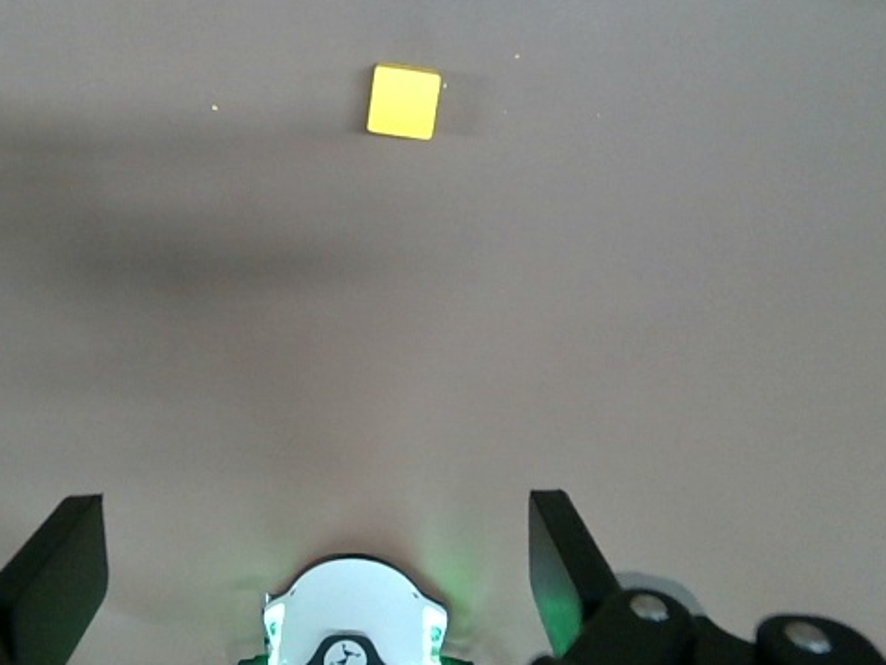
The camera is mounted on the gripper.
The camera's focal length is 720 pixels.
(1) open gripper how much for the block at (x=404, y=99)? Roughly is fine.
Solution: Maybe 0.05 metres.
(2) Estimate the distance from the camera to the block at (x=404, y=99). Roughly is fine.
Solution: Close to 0.54 metres.
